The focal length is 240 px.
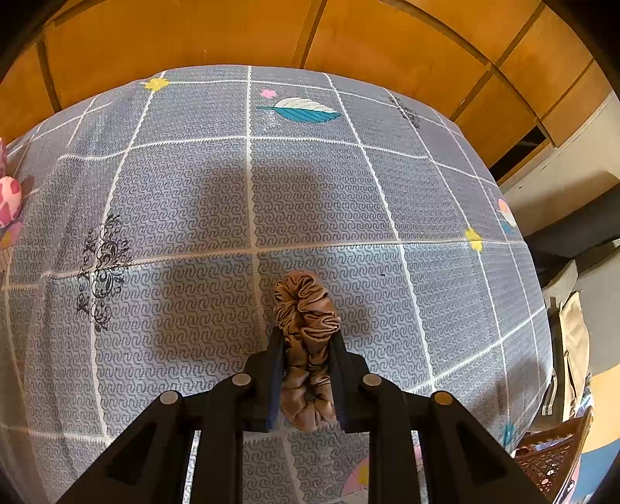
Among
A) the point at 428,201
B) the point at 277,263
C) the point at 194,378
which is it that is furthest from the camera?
the point at 428,201

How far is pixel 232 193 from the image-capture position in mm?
143

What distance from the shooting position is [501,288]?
0.602ft

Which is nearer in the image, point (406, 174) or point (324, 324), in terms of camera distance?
point (324, 324)

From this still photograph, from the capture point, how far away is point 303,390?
0.328 feet

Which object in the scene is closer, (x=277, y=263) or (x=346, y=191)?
(x=277, y=263)

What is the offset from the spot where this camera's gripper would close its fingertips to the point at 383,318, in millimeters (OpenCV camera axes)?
(47, -7, 11)

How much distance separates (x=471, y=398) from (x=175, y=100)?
1.203ft

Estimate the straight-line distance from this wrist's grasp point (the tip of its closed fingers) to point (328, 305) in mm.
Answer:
30

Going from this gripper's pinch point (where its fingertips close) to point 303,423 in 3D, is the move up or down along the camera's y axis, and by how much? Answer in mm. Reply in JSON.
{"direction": "down", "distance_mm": 37}

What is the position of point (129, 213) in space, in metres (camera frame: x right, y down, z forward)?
(-0.112, -0.036, 0.120)

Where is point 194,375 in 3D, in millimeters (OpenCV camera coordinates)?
(-55, 52, 102)

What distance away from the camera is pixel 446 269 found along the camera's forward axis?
0.552 ft

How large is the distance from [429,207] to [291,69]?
0.242 meters

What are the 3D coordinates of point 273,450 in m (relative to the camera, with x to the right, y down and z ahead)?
(-0.016, 0.092, 0.096)

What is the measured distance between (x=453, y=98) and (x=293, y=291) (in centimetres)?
52.0

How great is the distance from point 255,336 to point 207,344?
26mm

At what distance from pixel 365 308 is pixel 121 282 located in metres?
0.145

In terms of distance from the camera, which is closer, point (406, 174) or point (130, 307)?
point (130, 307)

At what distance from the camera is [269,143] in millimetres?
167

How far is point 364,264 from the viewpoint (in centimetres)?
14.9

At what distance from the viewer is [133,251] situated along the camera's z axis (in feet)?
0.373

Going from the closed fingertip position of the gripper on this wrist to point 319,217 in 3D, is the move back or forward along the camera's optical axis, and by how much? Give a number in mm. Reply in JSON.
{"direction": "forward", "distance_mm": 24}

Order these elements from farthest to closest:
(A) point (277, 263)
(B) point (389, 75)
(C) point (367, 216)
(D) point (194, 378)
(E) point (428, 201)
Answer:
(B) point (389, 75)
(E) point (428, 201)
(C) point (367, 216)
(A) point (277, 263)
(D) point (194, 378)

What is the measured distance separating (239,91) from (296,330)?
0.228 meters

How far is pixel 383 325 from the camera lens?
13.8 centimetres

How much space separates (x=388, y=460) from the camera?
0.042 m
